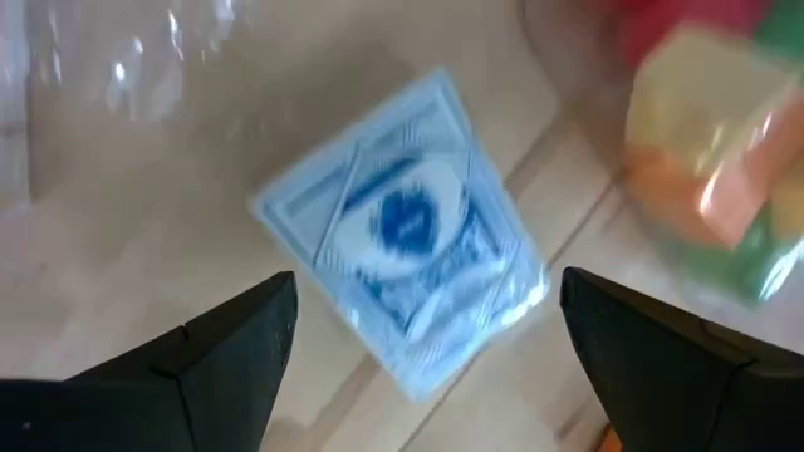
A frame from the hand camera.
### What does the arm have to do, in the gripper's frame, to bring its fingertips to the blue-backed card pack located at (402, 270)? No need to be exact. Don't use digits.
One centimetre to the left, one centimetre up, zero centimetres forward.

